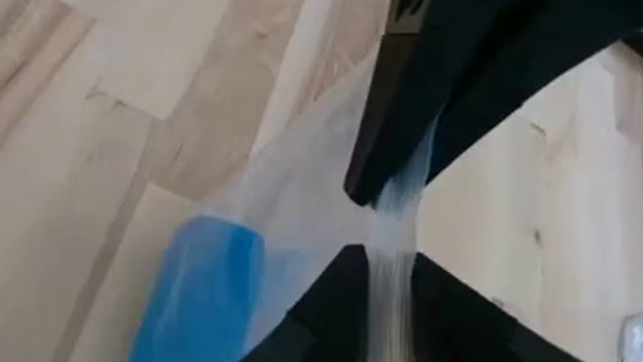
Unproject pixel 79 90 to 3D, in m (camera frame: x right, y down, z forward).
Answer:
(-0.120, -0.044, 0.269)

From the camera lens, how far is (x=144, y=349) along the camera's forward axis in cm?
23.7

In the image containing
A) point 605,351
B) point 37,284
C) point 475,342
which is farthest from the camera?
point 605,351

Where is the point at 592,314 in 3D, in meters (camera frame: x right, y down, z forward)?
(0.196, 0.096, 0.384)

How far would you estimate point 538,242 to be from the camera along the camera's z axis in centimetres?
38.4

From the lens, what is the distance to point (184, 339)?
233mm

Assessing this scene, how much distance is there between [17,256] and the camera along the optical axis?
0.232m

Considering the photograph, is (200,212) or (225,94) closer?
(200,212)

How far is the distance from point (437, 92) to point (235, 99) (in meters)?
0.221

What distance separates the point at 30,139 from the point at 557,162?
366 millimetres

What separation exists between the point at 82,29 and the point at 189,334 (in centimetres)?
16.6

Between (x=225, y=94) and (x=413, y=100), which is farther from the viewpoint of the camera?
(x=225, y=94)

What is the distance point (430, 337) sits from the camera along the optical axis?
80 mm

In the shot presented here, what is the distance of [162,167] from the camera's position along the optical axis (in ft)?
0.901

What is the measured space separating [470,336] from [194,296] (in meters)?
0.189

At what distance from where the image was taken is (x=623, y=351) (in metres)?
0.385

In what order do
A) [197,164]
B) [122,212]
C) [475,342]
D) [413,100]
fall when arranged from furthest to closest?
[197,164] → [122,212] → [413,100] → [475,342]

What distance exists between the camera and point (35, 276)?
23.3 centimetres

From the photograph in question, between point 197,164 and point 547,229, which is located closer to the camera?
point 197,164

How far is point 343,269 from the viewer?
0.305 feet

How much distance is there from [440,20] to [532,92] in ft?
0.079

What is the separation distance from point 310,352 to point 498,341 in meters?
0.024

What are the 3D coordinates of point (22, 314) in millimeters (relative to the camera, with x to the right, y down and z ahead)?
(-123, 55, 225)
